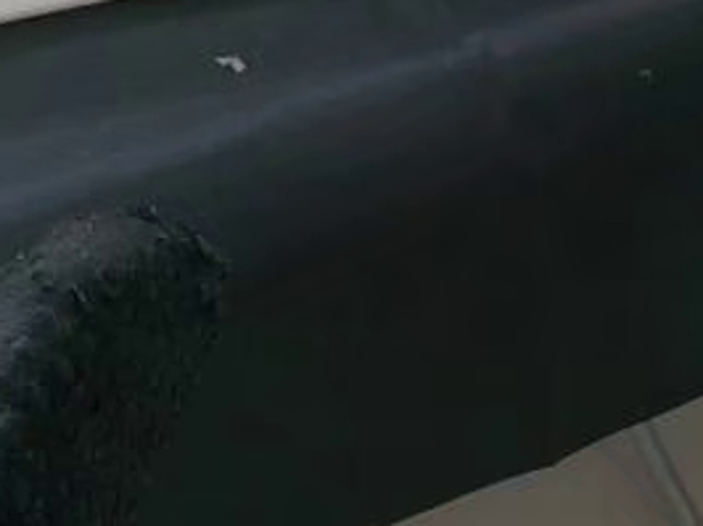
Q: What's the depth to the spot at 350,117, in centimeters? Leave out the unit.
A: 19.7
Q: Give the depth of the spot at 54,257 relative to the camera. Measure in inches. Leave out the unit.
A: 3.3
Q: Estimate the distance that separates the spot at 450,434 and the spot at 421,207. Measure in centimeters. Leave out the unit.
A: 5.7
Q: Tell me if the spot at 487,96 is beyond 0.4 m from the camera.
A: No.
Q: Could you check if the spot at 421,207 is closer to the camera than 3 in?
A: No.
